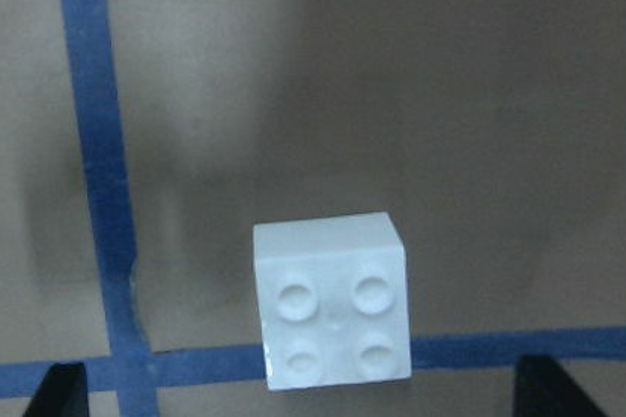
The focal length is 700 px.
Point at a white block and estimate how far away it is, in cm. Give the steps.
Location: (330, 276)
Edges: (325, 219), (341, 382)
Apparent span = sqrt((341 - 325)**2 + (382 - 219)**2) = 164 px
Actual span ~ 3.6 cm
Distance = focal length * actual span / apparent span = 700 * 3.6 / 164 = 15.4 cm
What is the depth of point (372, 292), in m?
0.148
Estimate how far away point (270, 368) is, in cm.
15.2
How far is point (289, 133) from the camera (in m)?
0.160
